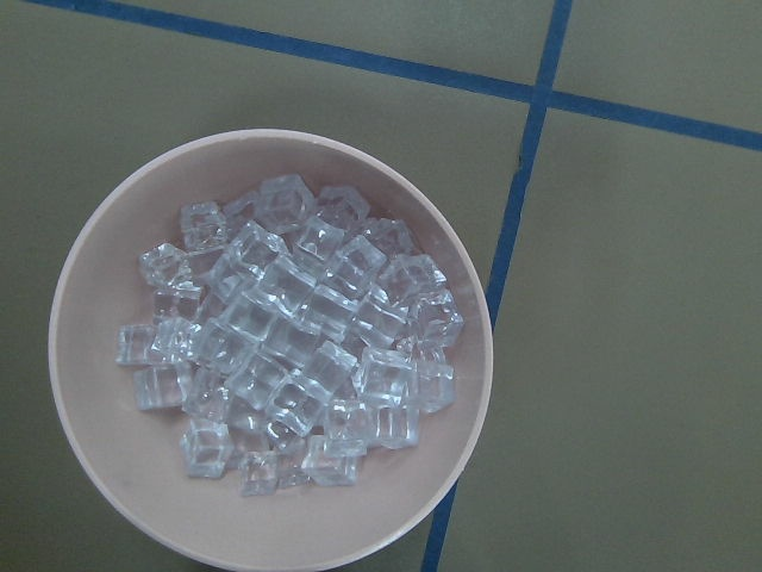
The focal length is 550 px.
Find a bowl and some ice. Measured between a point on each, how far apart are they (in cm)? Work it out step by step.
Bowl: pixel (311, 527), depth ≈ 28.0 cm
Ice: pixel (207, 446), depth ≈ 29.8 cm
Difference across the image ≈ 6.9 cm
Depth difference = 29.8 − 28.0 = 1.8 cm
Straight-line distance = √(difference across the image² + depth difference²) = √(6.9² + 1.8²) = 7.1 cm
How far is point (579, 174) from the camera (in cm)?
32.6
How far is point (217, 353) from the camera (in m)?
0.29
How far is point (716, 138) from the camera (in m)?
0.32
